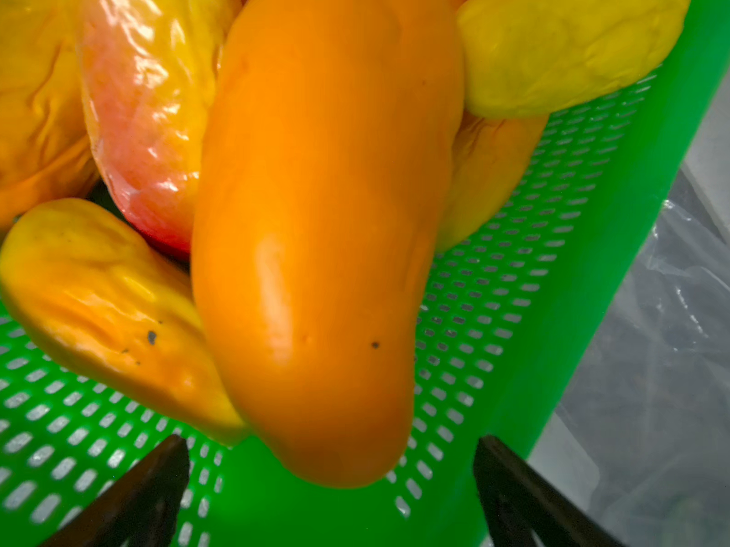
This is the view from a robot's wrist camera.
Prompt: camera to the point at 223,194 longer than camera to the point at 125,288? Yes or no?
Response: no

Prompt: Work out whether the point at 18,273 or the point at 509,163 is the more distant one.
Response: Seen from the camera, of the point at 18,273 and the point at 509,163 the further one is the point at 509,163.

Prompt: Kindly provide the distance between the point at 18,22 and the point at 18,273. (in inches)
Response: Measured point to point, the point at 18,22 and the point at 18,273 are 3.2 inches apart.

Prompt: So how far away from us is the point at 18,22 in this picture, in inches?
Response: The point at 18,22 has a depth from the camera of 3.7 inches.

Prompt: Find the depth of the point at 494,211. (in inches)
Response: The point at 494,211 sits 5.8 inches from the camera.

